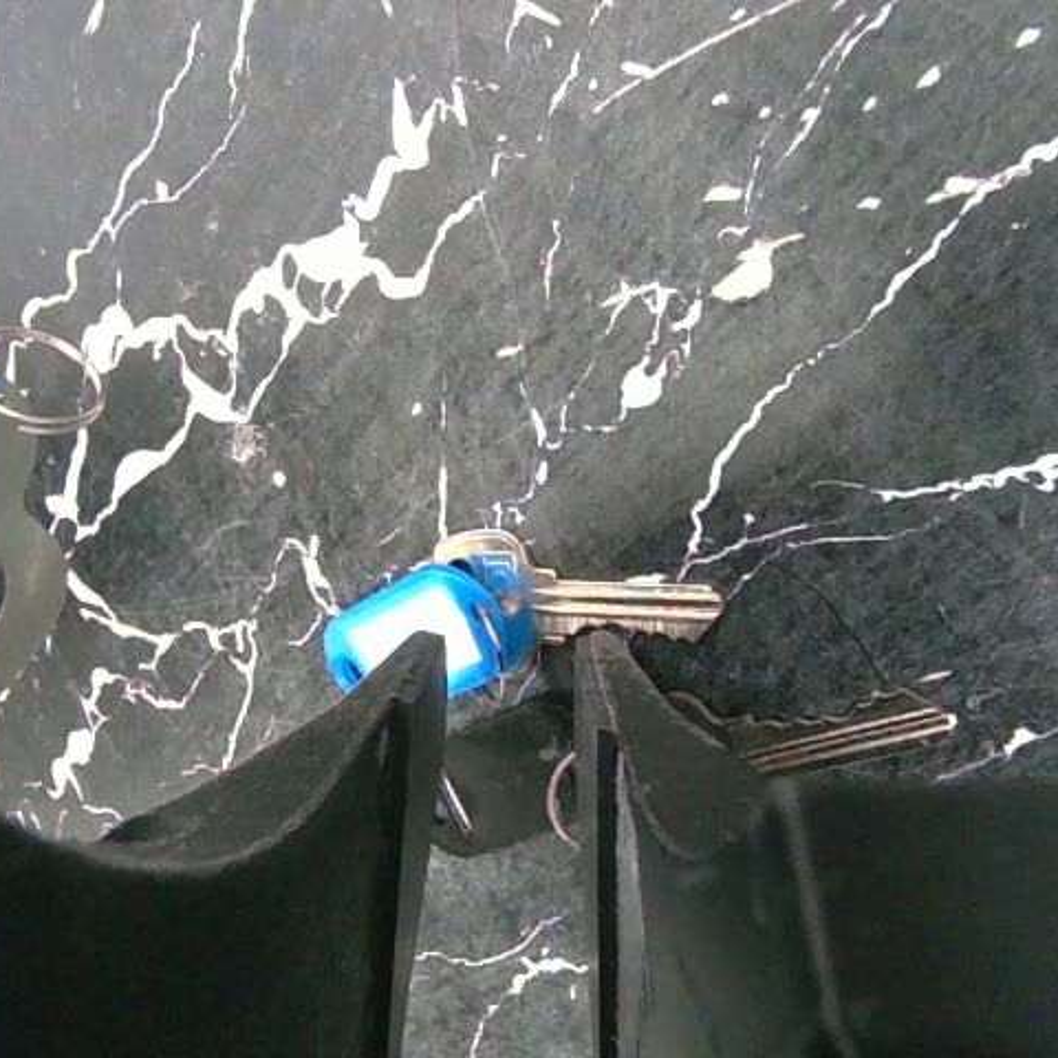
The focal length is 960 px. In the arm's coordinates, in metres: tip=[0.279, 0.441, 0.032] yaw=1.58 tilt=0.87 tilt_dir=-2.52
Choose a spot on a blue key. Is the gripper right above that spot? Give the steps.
Blue key: at (433, 600)
Where the gripper would land: (529, 641)
Gap right in the picture ≈ -0.016 m
Gap up in the picture ≈ 0.005 m
Picture right, in the arm's axes = (cos(yaw), sin(yaw)) = (cos(1.58), sin(1.58)) = (-0.009, 1.000)
Picture up, in the arm's axes = (-sin(yaw), cos(yaw)) = (-1.000, -0.009)
Move = gap right · picture right + gap up · picture up = -0.016 · (-0.009, 1.000) + 0.005 · (-1.000, -0.009) = (-0.005, -0.016) m
New position = tip + move = (0.279, 0.441) + (-0.005, -0.016) = (0.274, 0.425) m
Length of the move = √((-0.005)² + (-0.016)²) = 0.017 m
Lined up (within 0.02 m)? 0.017 < 0.02, so yes
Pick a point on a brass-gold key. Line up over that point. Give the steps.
Brass-gold key: at (673, 611)
Where the gripper would land: (529, 641)
Gap right in the picture ≈ 0.023 m
Gap up in the picture ≈ 0.007 m
Picture right, in the arm's axes = (cos(yaw), sin(yaw)) = (cos(1.58), sin(1.58)) = (-0.009, 1.000)
Picture up, in the arm's axes = (-sin(yaw), cos(yaw)) = (-1.000, -0.009)
Move = gap right · picture right + gap up · picture up = 0.023 · (-0.009, 1.000) + 0.007 · (-1.000, -0.009) = (-0.007, 0.023) m
New position = tip + move = (0.279, 0.441) + (-0.007, 0.023) = (0.272, 0.464) m
Length of the move = √((-0.007)² + 0.023²) = 0.024 m
Already lined up (within 0.02 m)? 0.024 ≥ 0.02, so no
